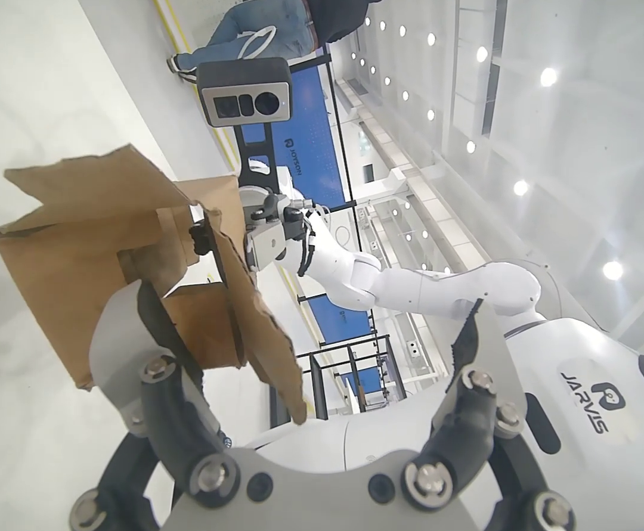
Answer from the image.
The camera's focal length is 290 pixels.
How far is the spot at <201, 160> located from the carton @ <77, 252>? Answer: 2.51 meters
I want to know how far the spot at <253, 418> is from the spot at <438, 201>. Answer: 4.78 meters
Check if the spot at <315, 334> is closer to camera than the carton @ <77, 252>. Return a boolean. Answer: false
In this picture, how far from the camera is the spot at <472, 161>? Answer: 4.45 meters
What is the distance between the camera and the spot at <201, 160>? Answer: 2.31 meters
